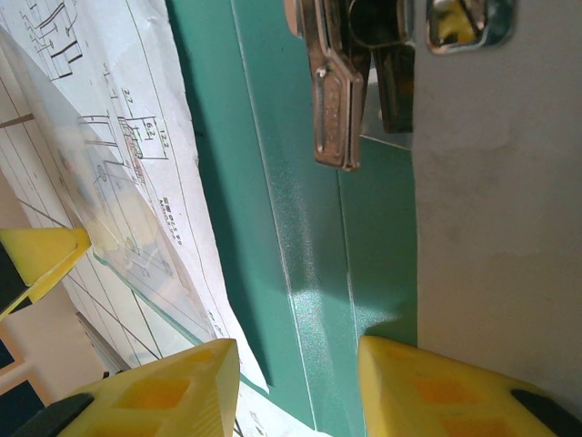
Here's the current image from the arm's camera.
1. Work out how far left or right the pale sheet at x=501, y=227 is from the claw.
About 3.0 cm to the right, I think.
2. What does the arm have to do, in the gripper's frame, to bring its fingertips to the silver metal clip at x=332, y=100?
0.5 cm to the right, 6.4 cm up and 0.5 cm back in the gripper frame.
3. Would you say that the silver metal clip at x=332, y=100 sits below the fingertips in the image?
No.
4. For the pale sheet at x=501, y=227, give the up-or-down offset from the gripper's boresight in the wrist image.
That's 4.8 cm up, gripper frame.
